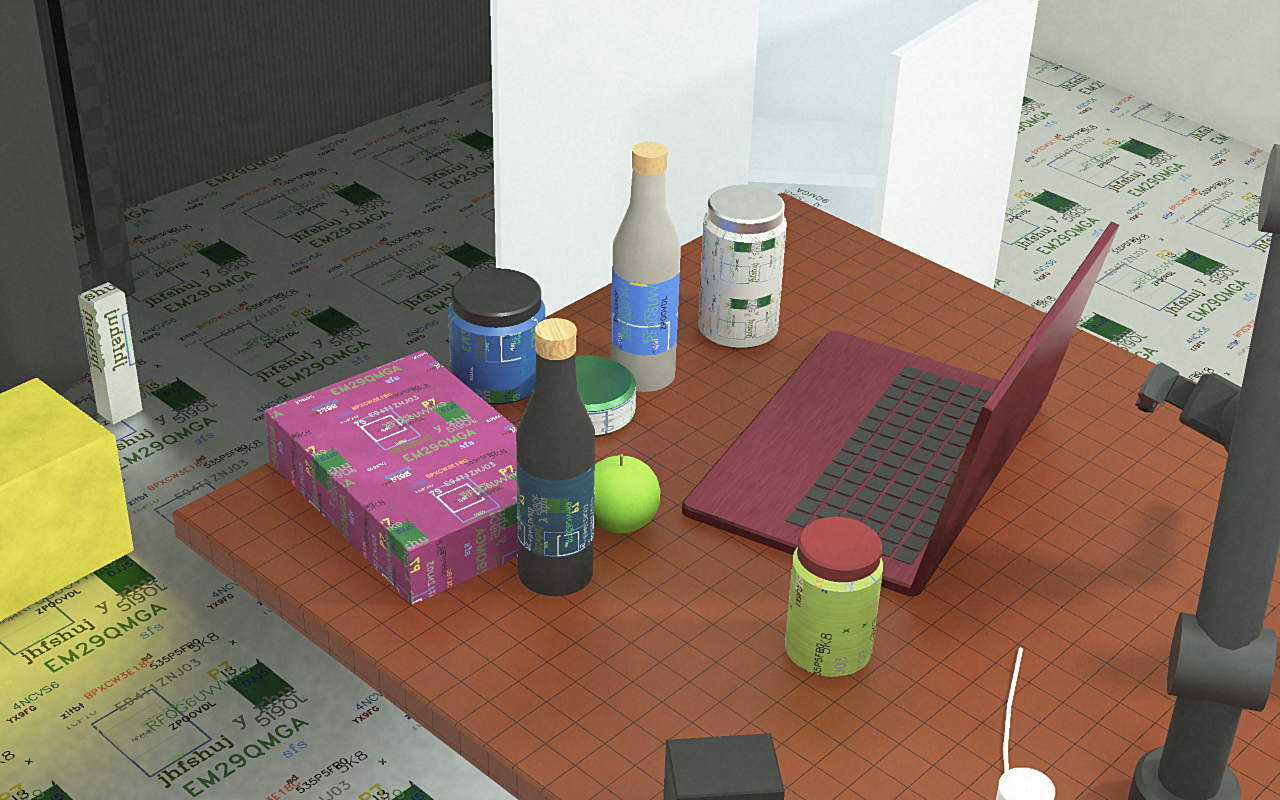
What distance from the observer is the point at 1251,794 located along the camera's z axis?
1.345 metres

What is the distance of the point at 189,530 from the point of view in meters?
1.565

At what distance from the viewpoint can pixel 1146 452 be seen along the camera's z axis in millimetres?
1675

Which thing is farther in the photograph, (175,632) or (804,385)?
(175,632)

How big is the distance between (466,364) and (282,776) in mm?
944

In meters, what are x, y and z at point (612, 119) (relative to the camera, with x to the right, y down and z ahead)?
(-0.035, -0.360, 2.447)

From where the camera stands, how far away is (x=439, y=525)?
1479 mm

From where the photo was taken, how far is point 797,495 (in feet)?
5.225

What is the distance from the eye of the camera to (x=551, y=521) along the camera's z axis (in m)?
1.455

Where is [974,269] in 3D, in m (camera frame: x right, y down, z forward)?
(0.437, -0.171, 2.490)

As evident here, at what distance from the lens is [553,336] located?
138.2cm

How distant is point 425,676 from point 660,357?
0.422m

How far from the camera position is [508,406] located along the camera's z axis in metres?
1.707

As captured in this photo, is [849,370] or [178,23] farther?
[178,23]

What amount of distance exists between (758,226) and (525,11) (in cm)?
77.2

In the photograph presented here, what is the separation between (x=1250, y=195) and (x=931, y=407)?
2.288 meters

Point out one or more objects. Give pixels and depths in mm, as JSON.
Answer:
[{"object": "bottle", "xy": [555, 471], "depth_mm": 1428}]

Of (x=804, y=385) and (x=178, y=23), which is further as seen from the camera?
(x=178, y=23)
